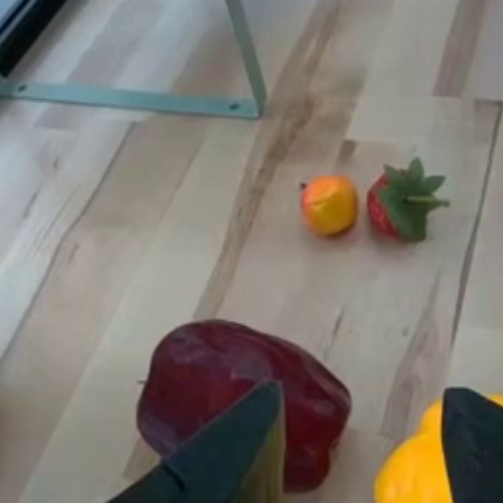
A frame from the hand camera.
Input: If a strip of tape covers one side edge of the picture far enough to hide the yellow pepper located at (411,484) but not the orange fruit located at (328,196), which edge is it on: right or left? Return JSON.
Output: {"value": "right"}
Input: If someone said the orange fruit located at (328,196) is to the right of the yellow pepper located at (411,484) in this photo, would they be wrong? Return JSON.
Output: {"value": "yes"}
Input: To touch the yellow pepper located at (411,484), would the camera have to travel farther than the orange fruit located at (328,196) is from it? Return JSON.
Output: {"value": "no"}
